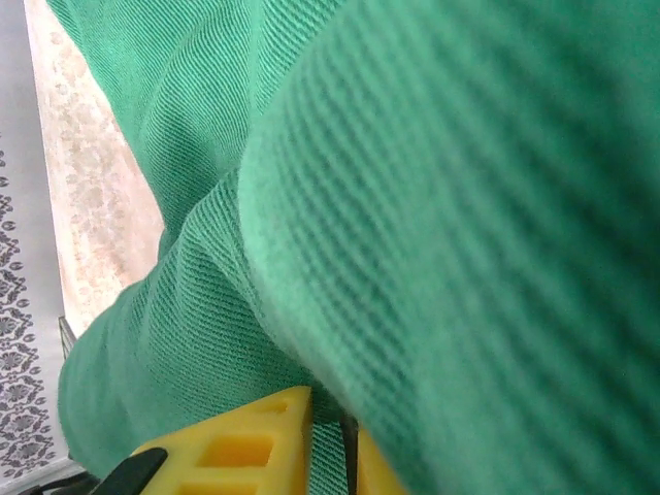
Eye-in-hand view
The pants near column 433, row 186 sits 5.8 cm from the gripper's fingertips.
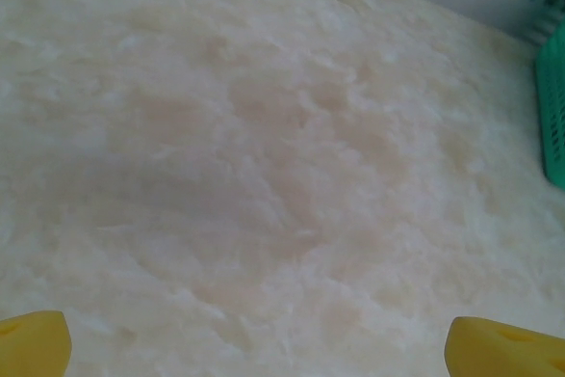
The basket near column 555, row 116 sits 43.3 cm from the gripper's fingertips.
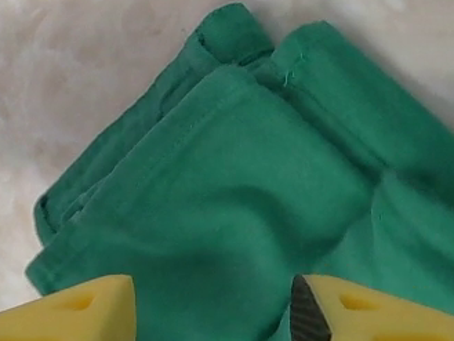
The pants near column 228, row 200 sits 17.2 cm from the gripper's fingertips.
